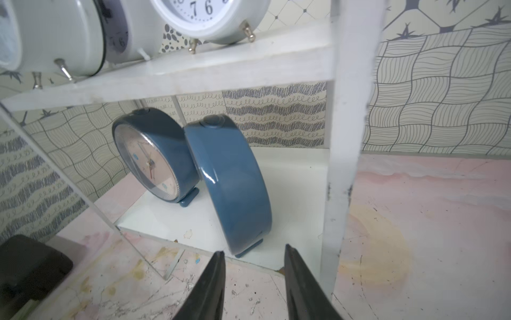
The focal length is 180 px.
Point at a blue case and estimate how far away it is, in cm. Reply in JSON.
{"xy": [226, 162], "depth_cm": 12.8}
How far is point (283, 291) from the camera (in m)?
0.296
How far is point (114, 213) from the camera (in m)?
0.518
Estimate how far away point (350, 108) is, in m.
0.066
